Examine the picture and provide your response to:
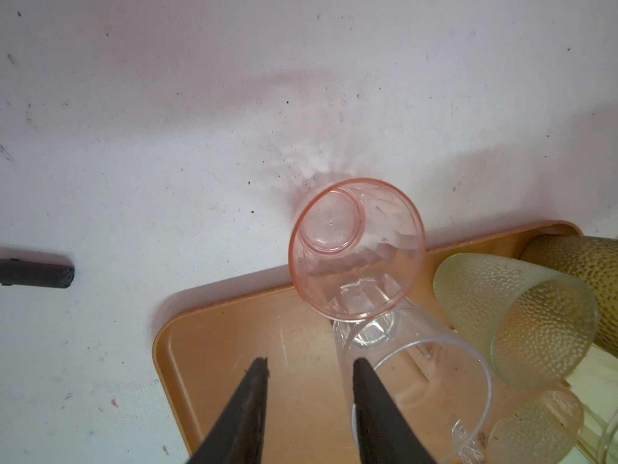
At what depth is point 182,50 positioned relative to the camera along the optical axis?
0.17 meters

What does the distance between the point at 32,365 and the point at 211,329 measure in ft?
0.46

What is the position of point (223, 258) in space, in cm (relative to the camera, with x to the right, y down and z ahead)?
(-6.6, 1.9, 20.2)

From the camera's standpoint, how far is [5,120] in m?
0.16

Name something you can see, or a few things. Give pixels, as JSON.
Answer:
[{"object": "tall clear glass", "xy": [418, 382]}]

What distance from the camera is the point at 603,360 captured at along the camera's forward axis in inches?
7.46

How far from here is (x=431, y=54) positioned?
18.6 cm

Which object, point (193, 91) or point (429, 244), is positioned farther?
point (429, 244)

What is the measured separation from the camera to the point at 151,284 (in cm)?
20.0

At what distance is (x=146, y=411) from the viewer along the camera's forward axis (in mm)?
228

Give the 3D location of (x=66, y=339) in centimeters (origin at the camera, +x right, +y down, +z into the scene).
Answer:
(-18.8, 7.8, 20.3)

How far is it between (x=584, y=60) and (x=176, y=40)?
30.4 centimetres

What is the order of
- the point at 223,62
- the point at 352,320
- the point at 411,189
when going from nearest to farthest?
the point at 352,320, the point at 223,62, the point at 411,189

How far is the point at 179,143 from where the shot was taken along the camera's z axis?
0.587 ft

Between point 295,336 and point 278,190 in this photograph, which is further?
point 295,336

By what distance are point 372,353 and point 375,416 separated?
0.08 metres

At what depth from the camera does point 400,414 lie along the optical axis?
68mm

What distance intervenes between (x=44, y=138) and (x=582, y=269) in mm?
369
